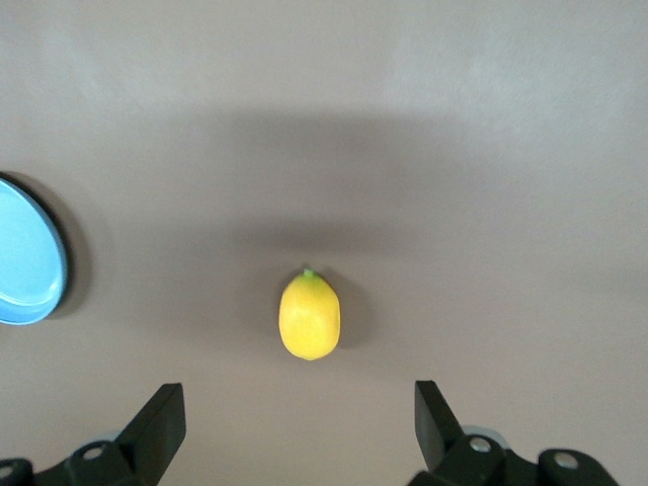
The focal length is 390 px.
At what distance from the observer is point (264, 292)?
1.463 ft

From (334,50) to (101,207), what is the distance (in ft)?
1.049

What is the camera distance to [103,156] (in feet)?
1.430

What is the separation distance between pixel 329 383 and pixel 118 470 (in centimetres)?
39.1

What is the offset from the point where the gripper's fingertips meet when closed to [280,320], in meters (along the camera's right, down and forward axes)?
(-0.035, 0.016, 0.229)

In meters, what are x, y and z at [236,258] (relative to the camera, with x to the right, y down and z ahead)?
(-0.101, 0.016, 0.440)

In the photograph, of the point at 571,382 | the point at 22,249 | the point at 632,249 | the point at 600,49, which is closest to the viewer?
the point at 600,49

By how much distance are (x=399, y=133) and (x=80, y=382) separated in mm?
555

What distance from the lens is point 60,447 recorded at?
24.21 inches

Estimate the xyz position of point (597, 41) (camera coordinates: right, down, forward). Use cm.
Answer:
(21.5, -16.1, 30.7)

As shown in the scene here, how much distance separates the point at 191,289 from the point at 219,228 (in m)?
0.089

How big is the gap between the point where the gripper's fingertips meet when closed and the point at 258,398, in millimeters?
367

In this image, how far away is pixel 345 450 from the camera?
0.493m

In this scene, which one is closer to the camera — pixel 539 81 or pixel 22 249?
pixel 539 81

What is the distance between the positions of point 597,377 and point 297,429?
0.346 m

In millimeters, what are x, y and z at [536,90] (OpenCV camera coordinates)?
(176, -130, 327)

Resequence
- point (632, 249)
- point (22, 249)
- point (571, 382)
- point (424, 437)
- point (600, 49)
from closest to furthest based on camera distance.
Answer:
point (424, 437) < point (600, 49) < point (632, 249) < point (571, 382) < point (22, 249)

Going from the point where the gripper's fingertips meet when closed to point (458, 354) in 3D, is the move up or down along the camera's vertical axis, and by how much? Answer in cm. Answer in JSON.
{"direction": "down", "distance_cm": 5.8}

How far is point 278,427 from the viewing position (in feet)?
1.656

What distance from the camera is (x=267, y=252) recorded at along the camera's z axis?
1.408 ft

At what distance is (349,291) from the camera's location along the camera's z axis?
16.64 inches

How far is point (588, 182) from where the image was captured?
13.37 inches

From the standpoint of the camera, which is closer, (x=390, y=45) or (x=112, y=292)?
(x=390, y=45)

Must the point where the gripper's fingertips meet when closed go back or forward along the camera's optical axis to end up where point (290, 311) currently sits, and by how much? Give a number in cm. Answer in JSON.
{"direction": "forward", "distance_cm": 21.8}

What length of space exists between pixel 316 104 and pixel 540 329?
0.312 meters

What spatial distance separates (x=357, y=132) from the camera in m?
0.369

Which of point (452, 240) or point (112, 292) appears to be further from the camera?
point (112, 292)
